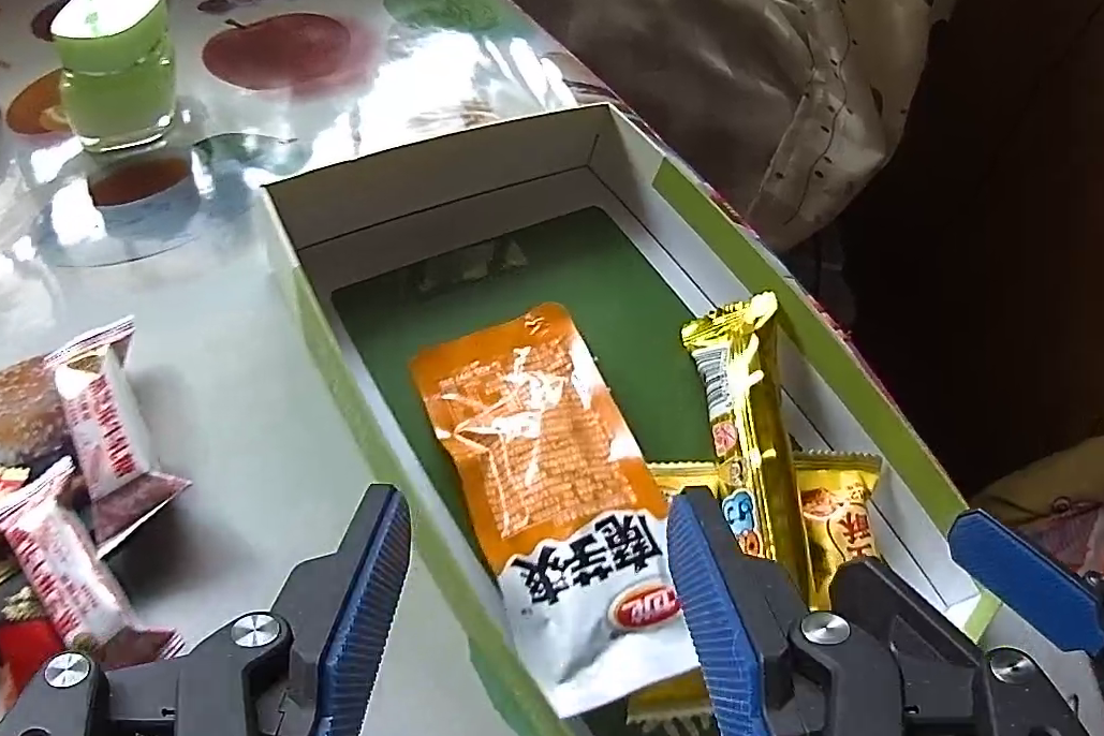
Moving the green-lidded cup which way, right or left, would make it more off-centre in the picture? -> left
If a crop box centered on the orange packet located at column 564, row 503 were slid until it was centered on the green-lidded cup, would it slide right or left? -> left
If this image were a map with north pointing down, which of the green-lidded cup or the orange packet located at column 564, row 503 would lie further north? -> the orange packet
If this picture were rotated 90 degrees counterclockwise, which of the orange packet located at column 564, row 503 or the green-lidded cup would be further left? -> the green-lidded cup
